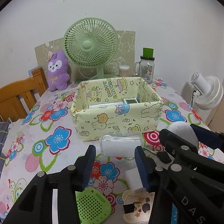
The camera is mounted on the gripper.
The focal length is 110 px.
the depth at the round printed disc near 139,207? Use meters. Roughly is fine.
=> 0.12 m
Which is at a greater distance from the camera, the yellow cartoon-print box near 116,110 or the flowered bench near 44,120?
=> the flowered bench
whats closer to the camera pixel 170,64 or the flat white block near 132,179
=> the flat white block near 132,179
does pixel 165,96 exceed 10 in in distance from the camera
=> yep
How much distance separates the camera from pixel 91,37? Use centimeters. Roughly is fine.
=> 30 cm
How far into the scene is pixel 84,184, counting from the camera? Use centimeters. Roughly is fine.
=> 6 cm
